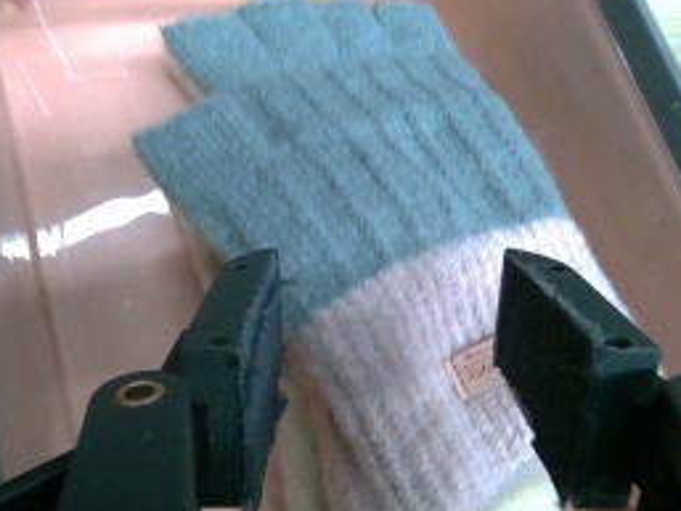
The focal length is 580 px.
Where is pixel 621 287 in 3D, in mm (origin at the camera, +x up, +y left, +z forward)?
(-11, -97, 197)

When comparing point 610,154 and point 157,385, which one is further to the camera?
point 610,154

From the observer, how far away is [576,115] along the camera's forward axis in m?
0.201

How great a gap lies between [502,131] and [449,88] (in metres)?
0.021

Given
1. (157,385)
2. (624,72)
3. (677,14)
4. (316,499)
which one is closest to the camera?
(157,385)

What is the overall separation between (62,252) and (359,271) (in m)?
0.107

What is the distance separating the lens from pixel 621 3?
0.179 m

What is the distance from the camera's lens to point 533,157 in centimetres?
16.3

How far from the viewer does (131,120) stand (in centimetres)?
20.4

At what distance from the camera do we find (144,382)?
0.068 m

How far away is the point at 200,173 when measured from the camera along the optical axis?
0.136m

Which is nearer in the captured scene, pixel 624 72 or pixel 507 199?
pixel 507 199

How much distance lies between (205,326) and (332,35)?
12.9 cm

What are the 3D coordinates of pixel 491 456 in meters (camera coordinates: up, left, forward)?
(-0.044, -0.033, 0.124)

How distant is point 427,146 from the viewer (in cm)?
15.3

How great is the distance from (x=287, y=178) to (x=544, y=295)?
7.0 cm

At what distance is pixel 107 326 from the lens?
0.181 metres

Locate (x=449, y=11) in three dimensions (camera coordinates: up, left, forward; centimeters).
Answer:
(10.5, -4.7, 24.7)

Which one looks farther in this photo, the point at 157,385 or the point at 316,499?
the point at 316,499

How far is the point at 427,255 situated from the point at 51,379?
0.117 metres

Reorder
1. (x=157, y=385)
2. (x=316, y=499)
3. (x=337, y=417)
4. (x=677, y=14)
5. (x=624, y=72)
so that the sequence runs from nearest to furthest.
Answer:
(x=157, y=385)
(x=337, y=417)
(x=316, y=499)
(x=624, y=72)
(x=677, y=14)

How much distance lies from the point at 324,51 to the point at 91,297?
0.106 m

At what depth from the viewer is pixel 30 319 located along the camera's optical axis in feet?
0.528
